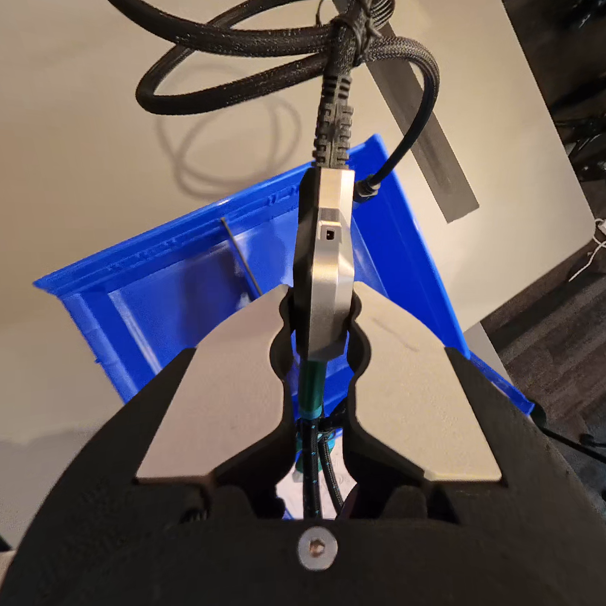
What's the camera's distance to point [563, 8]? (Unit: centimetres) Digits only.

159.3

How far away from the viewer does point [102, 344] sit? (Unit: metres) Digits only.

0.303

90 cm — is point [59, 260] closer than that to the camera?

Yes.

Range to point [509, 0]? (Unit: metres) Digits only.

1.555

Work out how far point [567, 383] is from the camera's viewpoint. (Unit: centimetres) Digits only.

170.6

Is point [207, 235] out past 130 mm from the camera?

Yes.

